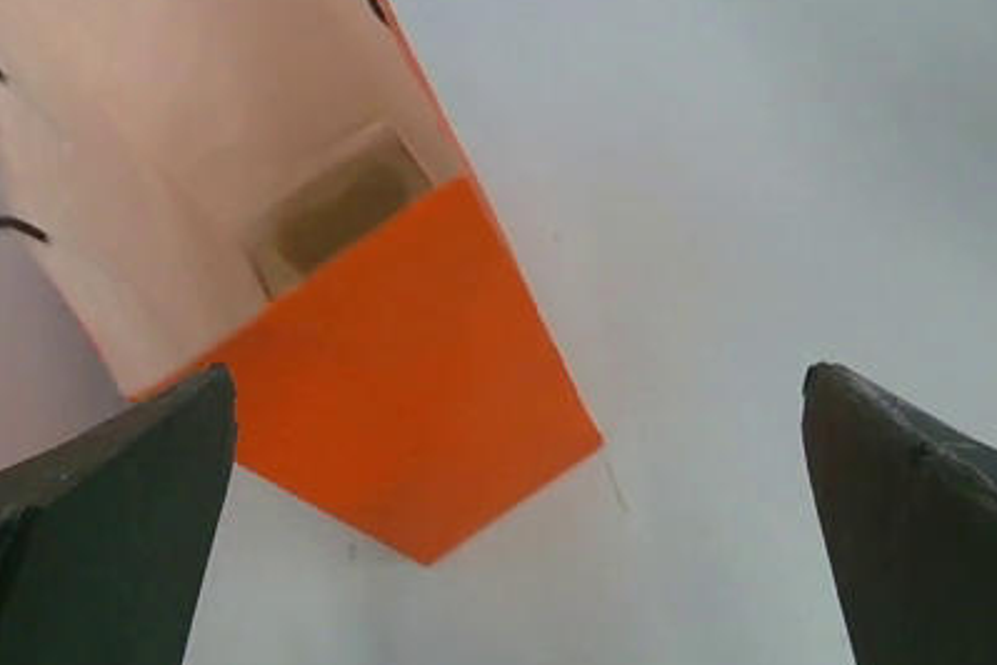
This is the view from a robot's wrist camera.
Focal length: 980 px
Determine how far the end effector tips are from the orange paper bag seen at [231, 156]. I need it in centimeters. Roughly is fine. 39 cm
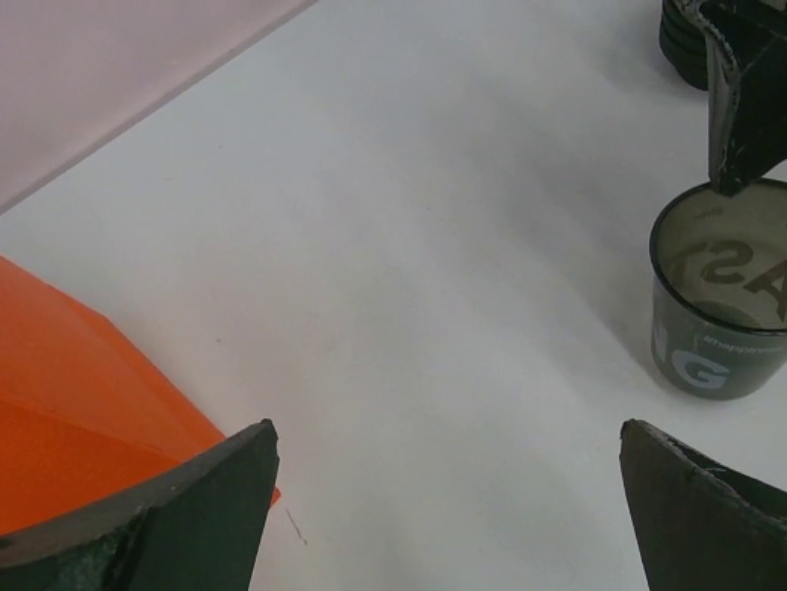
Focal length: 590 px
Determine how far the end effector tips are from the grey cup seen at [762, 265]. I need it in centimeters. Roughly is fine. 23 cm
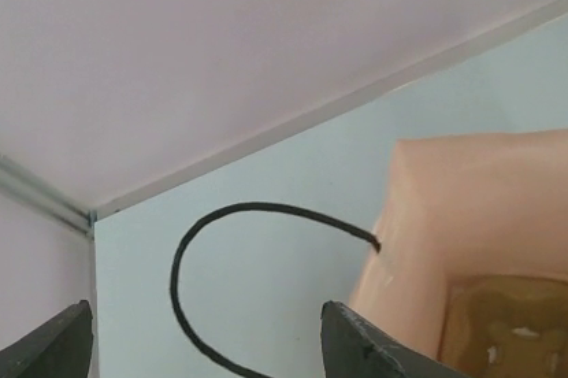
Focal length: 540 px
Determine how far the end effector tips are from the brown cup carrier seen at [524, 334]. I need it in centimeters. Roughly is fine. 39 cm
